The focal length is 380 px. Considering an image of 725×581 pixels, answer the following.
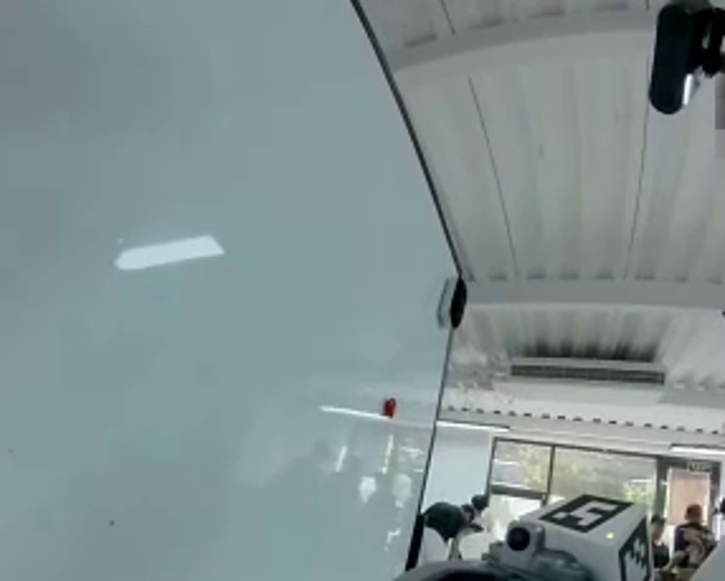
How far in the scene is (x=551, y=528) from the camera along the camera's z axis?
0.637ft

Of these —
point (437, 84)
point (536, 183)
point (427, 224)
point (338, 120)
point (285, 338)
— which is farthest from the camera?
point (536, 183)

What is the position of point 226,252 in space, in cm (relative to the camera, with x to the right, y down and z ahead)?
(-9.0, -2.8, 26.0)

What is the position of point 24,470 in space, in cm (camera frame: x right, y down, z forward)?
(-15.0, 6.6, 12.1)

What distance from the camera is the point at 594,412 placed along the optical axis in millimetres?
3855

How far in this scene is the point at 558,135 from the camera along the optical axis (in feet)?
5.772

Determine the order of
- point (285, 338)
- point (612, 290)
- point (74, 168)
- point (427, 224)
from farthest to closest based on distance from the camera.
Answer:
point (612, 290) > point (427, 224) > point (285, 338) > point (74, 168)

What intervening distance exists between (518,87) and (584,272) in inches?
52.97

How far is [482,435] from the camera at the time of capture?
15.269 feet

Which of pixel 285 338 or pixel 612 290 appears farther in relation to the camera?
pixel 612 290

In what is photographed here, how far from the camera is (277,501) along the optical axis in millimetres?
276

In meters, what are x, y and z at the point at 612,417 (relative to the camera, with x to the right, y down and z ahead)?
(2.892, 1.263, 3.788)

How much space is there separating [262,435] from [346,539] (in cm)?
21.3

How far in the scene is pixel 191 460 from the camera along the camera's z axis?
0.207 meters

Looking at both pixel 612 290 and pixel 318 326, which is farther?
pixel 612 290

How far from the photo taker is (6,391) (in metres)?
0.124

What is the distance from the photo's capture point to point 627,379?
9.861ft

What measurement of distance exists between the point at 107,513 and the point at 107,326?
0.098 metres

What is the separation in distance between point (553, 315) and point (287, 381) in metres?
3.008

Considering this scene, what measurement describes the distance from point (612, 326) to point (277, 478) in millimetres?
3184

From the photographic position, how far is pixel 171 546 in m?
0.178

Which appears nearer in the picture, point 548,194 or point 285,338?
point 285,338

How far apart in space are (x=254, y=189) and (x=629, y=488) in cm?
543.2
